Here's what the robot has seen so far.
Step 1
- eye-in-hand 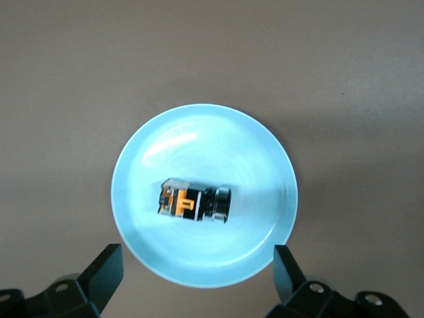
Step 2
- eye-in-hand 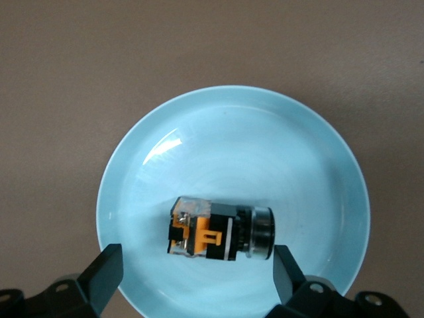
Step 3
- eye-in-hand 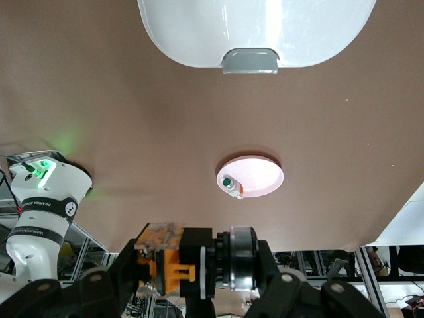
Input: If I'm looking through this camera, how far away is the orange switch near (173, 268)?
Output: 0.130 meters
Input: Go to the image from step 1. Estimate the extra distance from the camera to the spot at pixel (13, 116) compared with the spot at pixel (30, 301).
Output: 0.175 meters
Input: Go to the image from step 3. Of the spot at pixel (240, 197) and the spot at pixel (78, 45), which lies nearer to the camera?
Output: The spot at pixel (78, 45)
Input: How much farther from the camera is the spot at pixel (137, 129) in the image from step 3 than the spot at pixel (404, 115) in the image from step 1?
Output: 0.344 meters
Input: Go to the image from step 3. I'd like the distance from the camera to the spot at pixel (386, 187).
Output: 0.760 meters
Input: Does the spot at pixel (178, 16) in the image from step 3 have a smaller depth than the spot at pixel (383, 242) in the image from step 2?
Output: No
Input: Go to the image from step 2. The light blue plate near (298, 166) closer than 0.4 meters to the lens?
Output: Yes
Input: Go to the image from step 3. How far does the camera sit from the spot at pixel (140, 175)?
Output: 0.736 meters
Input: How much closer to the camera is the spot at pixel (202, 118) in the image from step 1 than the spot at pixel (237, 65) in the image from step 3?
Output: 0.042 meters
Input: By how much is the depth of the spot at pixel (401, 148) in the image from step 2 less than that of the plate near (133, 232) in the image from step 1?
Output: 0.087 meters
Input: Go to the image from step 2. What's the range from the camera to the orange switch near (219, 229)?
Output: 0.157 meters
